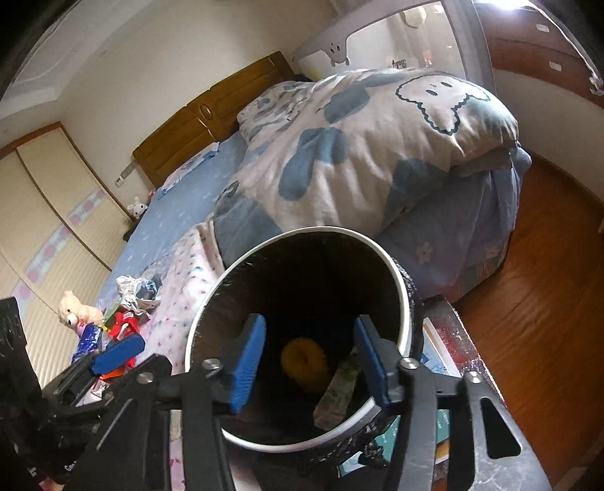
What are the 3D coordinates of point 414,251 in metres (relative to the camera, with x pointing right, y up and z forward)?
(0.193, 0.013, 0.384)

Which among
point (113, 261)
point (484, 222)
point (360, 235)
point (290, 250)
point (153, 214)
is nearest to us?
point (360, 235)

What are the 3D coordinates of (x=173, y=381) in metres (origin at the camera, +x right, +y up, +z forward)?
(-0.050, -0.046, 0.068)

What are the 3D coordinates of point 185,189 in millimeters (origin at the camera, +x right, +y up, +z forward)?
(-723, 422, 1220)

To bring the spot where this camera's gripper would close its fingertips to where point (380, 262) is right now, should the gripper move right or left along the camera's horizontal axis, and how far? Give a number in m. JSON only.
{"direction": "right", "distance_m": 0.054}

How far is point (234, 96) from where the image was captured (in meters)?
1.663

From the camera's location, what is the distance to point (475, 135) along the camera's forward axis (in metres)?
0.225

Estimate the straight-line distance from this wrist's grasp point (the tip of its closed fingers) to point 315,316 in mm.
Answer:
153

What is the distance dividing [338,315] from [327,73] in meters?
1.522

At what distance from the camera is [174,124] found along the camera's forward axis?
1.668 m

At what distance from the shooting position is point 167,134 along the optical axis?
170.2cm

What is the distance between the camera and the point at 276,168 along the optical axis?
33.5cm

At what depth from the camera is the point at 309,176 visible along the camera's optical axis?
0.282 metres

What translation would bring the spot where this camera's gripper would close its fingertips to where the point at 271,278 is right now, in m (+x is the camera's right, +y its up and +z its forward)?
(-0.038, 0.016, 0.120)

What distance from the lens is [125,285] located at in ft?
1.133

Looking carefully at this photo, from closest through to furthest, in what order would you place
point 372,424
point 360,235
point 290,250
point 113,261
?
point 372,424 → point 360,235 → point 290,250 → point 113,261

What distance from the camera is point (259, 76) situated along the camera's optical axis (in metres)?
1.595

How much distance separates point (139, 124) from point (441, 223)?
259.7 cm

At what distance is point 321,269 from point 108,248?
2415mm

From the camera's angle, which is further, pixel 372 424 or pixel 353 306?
pixel 353 306

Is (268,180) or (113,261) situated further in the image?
(113,261)

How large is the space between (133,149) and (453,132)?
8.681 ft

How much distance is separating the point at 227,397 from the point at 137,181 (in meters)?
2.712

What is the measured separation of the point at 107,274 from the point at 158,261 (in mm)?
1882

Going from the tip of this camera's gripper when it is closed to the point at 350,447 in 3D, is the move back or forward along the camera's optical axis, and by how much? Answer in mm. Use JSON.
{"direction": "back", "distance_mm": 26}

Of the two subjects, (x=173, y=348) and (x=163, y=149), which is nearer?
(x=173, y=348)

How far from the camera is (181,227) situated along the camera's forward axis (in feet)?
2.520
